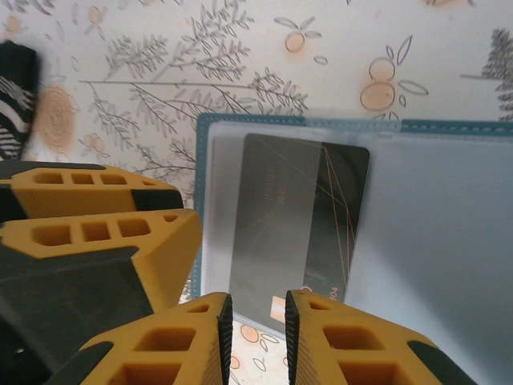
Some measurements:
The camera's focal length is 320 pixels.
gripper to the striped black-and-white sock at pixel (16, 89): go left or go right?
Left
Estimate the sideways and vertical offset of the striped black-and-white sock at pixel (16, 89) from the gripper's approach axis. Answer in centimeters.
17.3 centimeters to the left, 3.9 centimeters up
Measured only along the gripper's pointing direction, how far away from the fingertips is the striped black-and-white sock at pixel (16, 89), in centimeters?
16.4 centimeters
